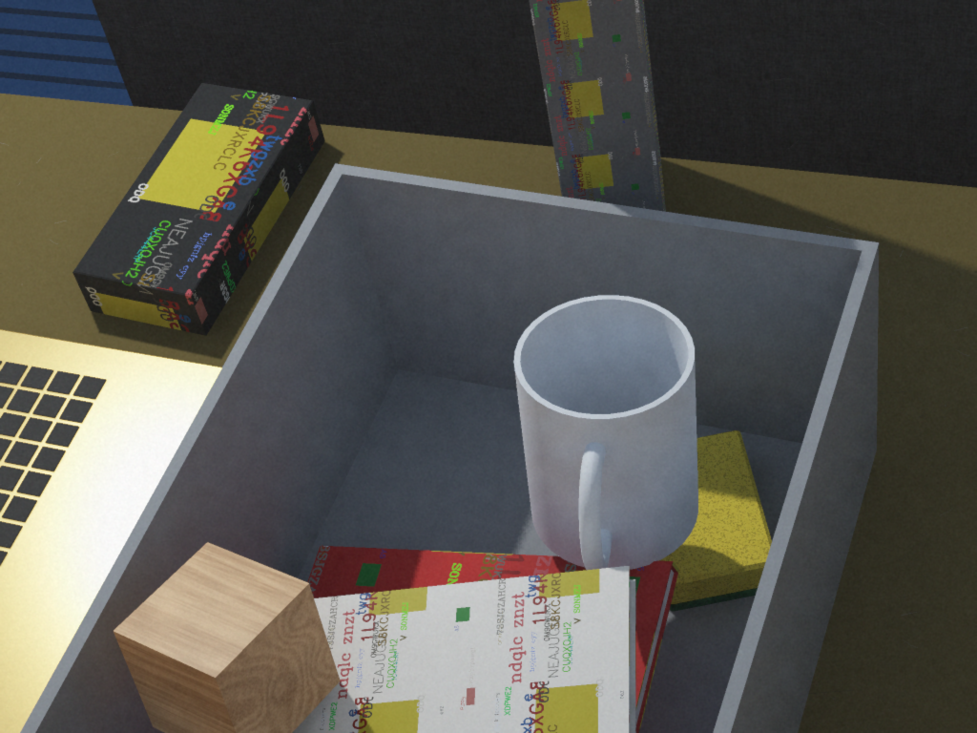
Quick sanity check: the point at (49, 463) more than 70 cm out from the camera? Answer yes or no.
yes
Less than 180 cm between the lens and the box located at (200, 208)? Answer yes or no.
yes
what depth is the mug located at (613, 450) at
87.7 cm
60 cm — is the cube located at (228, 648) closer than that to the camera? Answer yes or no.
no
